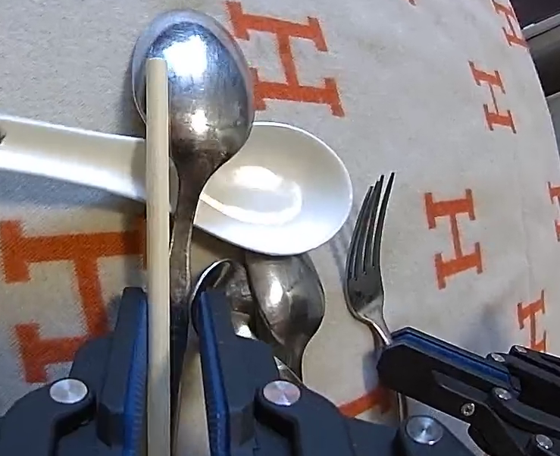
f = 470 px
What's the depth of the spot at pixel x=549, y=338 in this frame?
29.2 cm
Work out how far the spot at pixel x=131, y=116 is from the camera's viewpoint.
13.2 cm
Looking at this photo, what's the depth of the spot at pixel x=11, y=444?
5.9 cm
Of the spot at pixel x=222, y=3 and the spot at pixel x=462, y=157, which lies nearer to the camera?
the spot at pixel x=222, y=3
